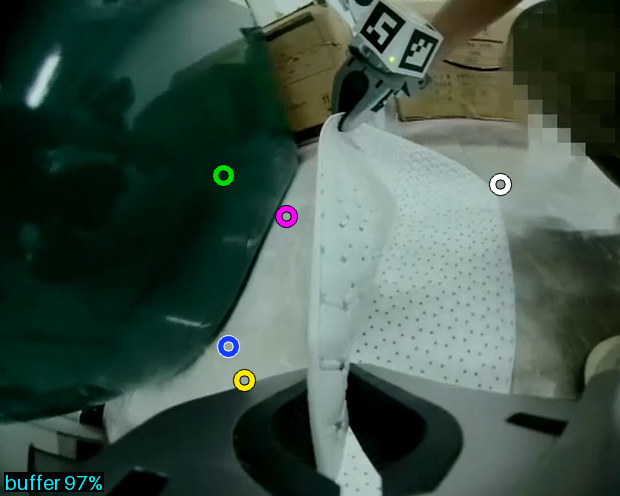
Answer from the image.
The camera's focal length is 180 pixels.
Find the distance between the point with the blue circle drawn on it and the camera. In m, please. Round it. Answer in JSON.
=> {"result_m": 0.30}
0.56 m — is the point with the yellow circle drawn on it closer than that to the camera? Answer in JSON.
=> {"result": true}
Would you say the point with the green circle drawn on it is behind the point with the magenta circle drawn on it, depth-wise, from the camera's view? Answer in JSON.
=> {"result": false}
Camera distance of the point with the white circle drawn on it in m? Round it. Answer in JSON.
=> {"result_m": 0.27}
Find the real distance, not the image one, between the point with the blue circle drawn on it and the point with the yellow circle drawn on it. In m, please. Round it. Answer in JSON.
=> {"result_m": 0.08}
